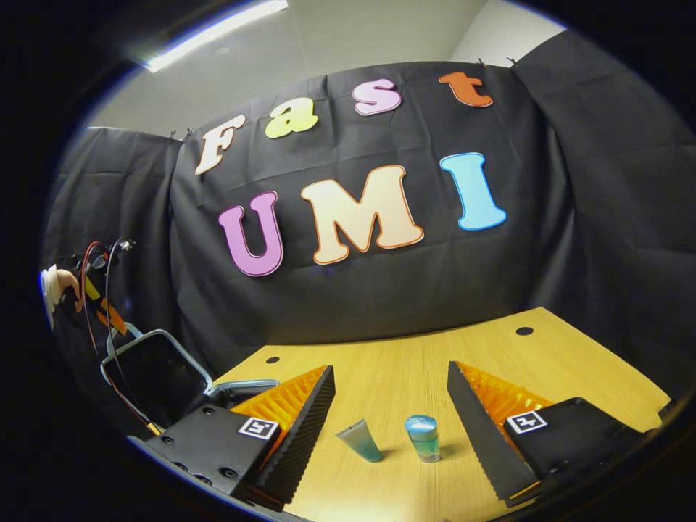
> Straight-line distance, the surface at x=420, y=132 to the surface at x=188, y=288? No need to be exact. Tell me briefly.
Close to 129 cm.
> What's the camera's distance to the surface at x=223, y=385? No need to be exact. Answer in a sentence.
The camera is 47 cm from the surface at x=223, y=385.
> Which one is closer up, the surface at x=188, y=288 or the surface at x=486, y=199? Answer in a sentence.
The surface at x=486, y=199 sits closer.
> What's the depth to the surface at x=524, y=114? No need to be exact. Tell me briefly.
Looks like 60 cm.
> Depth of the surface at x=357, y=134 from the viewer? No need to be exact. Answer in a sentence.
The surface at x=357, y=134 sits about 81 cm away.
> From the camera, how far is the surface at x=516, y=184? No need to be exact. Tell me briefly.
Approximately 63 cm.
